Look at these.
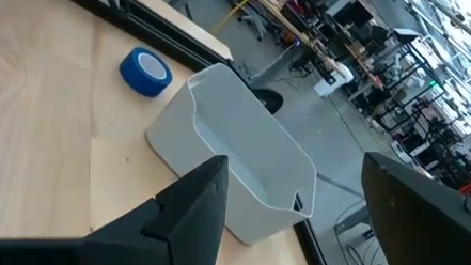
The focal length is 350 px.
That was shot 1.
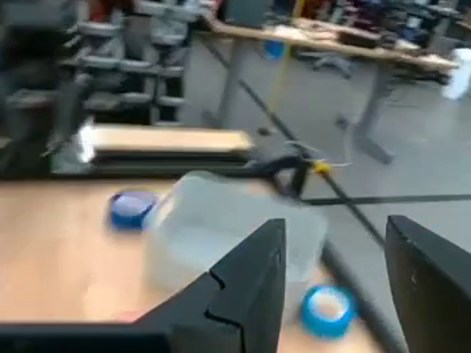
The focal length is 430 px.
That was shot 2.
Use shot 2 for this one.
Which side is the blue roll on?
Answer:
right
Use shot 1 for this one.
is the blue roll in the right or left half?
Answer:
left
